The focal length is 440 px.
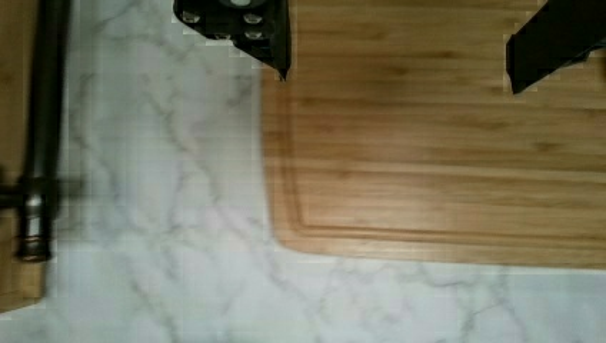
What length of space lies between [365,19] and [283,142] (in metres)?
0.123

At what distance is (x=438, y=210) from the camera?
1.147ft

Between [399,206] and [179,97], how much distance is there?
0.209 meters

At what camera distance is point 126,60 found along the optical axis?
0.390 metres

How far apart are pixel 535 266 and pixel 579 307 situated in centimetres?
4.9

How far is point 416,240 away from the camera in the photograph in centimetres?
35.0

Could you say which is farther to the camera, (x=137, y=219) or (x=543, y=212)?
(x=137, y=219)

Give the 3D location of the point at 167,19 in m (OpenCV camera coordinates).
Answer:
(-0.125, -0.131, 0.392)

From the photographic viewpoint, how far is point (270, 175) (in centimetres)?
35.8

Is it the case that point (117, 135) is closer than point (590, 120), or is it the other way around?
point (590, 120)

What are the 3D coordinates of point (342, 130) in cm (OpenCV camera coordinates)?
(2.7, -2.9, 35.7)

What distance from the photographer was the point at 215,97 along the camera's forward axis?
381mm

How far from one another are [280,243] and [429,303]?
0.129 meters

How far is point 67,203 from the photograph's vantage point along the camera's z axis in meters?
0.379

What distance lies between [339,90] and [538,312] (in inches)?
9.33

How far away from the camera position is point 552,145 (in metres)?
0.346

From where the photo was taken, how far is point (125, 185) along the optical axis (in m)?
0.378

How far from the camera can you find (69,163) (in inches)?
15.05

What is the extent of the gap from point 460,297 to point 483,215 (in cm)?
6.9

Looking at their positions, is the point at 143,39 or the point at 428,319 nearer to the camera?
the point at 428,319

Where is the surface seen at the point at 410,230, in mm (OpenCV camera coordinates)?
(80, 51, 350)
